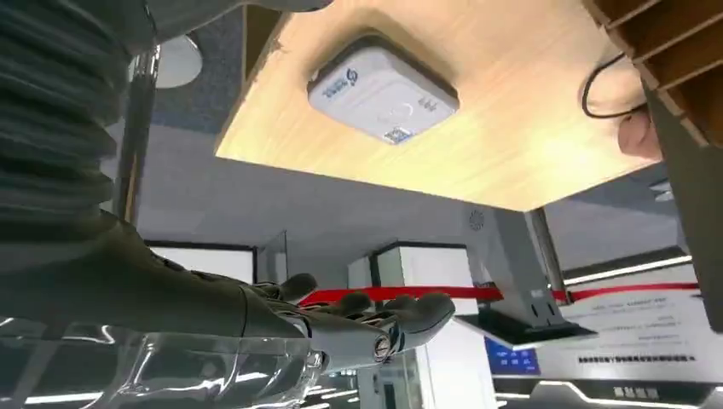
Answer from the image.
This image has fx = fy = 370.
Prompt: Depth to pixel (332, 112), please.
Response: roughly 32.0 cm

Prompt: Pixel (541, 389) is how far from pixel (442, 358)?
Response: roughly 389.1 cm

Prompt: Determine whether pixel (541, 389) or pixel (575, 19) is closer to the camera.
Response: pixel (575, 19)

